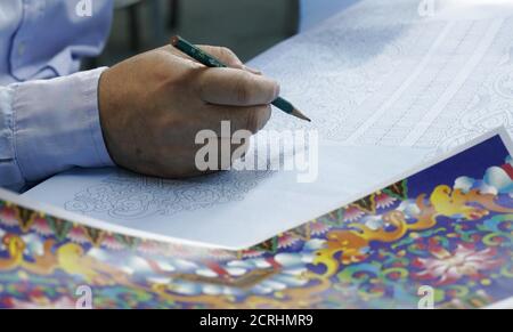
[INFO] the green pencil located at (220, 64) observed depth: 0.77m
